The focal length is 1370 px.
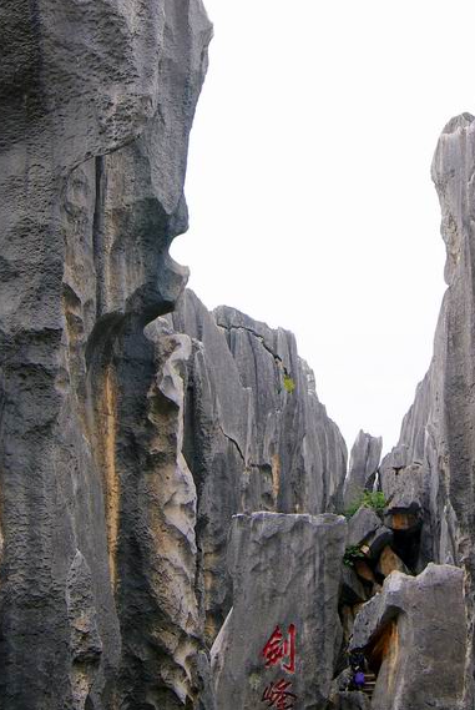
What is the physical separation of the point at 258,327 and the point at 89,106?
2425 centimetres

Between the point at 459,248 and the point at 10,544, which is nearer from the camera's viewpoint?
the point at 10,544

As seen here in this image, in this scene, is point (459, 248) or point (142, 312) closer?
point (142, 312)

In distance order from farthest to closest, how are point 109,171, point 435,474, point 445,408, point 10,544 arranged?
1. point 435,474
2. point 445,408
3. point 109,171
4. point 10,544

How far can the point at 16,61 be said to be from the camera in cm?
1170

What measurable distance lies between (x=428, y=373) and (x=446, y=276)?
17.5 m

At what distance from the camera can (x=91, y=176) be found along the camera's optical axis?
13977 millimetres

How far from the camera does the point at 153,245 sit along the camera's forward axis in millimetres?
14641

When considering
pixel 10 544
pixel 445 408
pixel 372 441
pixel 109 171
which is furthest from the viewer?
pixel 372 441

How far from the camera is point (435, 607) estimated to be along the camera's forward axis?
24119mm

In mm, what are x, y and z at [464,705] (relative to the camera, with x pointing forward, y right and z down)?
(17842, 2880, 4405)

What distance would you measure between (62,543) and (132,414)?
10.9 ft

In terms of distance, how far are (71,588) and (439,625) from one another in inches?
509

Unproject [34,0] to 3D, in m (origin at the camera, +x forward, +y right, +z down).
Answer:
(11.54, -1.74, -3.02)

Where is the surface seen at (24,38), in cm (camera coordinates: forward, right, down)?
(1166, -184, -272)

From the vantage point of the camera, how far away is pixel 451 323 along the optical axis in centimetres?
1933

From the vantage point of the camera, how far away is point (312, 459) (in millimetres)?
37767

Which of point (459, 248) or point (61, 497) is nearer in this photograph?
point (61, 497)

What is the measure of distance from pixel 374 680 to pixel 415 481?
7761 millimetres

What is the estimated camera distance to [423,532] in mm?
32701

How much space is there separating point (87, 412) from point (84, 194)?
2.25 meters

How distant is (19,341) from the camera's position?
38.8ft

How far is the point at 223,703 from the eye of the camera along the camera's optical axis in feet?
69.9
